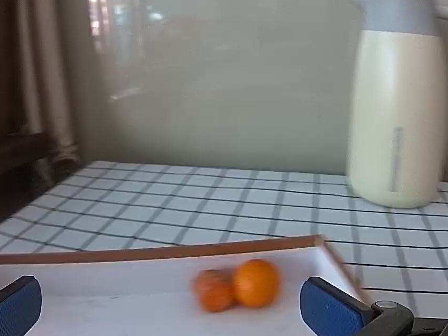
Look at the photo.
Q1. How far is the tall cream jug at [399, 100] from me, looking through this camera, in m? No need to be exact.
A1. The depth is 0.40 m.

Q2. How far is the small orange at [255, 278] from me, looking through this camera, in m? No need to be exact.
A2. The depth is 0.30 m.

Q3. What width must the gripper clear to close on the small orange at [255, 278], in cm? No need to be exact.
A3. About 4 cm across.

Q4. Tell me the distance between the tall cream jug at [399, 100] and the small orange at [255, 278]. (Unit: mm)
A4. It comes to 286 mm.

